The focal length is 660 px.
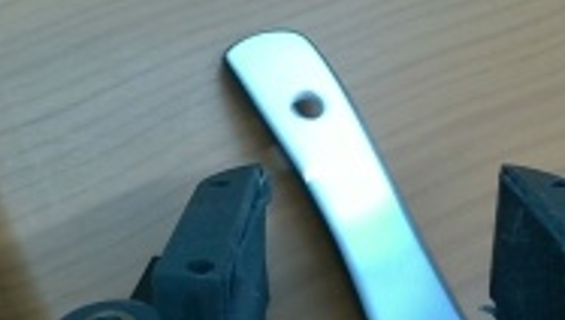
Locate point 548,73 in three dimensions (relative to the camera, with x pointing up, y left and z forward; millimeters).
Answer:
(19, -58, 139)

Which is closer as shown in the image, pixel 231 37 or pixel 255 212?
pixel 255 212

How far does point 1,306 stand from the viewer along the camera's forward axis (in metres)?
0.10

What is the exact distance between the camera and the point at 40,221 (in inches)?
4.14

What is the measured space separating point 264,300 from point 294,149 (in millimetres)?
24

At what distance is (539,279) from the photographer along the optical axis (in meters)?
0.08

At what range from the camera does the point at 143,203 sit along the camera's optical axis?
10.9 centimetres

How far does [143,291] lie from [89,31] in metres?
0.05

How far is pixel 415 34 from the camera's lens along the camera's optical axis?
5.22 inches

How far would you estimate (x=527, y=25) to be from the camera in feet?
0.47

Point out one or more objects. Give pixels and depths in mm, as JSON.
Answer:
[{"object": "white spoon", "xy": [409, 297], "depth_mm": 95}]

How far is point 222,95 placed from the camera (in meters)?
0.12

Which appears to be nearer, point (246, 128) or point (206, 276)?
point (206, 276)

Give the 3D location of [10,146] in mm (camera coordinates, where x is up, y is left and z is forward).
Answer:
(2, 43, 107)

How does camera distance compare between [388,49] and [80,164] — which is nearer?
[80,164]

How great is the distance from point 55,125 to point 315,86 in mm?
43

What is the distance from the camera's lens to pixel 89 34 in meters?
0.12

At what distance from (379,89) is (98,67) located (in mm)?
51
